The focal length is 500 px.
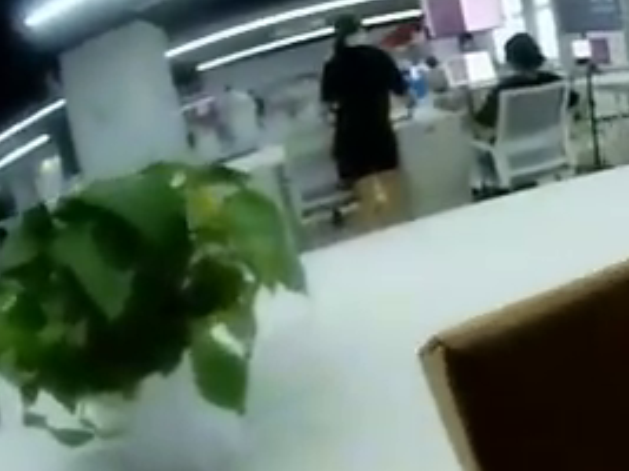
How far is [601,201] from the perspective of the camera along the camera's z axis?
0.812 m

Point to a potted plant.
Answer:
[126,297]

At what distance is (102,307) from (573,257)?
595 mm

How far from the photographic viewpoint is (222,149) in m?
5.527

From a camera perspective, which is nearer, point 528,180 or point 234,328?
point 234,328

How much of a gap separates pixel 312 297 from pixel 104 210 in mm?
480

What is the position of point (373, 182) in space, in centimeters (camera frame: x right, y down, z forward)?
(33.2, -30.3, 286.0)

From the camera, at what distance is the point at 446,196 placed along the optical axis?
3.051 metres

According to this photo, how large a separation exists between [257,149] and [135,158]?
1.413 meters

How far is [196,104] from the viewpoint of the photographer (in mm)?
5719

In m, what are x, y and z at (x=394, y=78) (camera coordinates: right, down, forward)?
(0.407, -0.890, 2.731)

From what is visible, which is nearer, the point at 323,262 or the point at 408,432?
the point at 408,432

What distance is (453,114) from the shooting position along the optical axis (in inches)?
115.31

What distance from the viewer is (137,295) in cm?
37.3

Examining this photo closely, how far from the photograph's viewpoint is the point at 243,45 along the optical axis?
5.957 meters

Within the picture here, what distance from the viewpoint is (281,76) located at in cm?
589.7

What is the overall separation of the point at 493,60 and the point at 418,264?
9.951ft

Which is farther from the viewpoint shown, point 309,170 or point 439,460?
point 309,170
